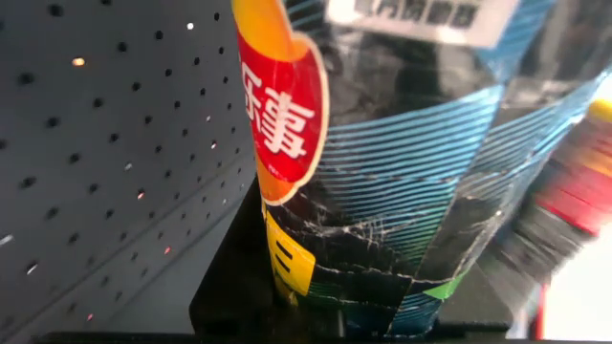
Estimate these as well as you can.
(1) Tell me the distance from the viewpoint to the point at (34, 222).
A. 9 cm
B. 18 cm
Solution: B.
(2) When you look at this picture and think about how far things are from the camera, which would you say is nearer, the point at (179, 201) or the point at (171, 121)?
A. the point at (171, 121)
B. the point at (179, 201)
Solution: A.
(3) Please tell me the depth of the point at (126, 76) as seen from the camera.
A. 12 cm
B. 19 cm
Solution: B.
(4) From the camera, how far is the point at (70, 298)?
A. 33 cm
B. 10 cm
C. 14 cm
D. 22 cm
Solution: D.
(5) Of the point at (115, 281) and the point at (64, 16), which lies nearer to the camera?
A. the point at (64, 16)
B. the point at (115, 281)
Solution: A.
(6) Distance, the point at (70, 298) to the point at (115, 281)?
A. 2 cm
B. 3 cm
Solution: B.
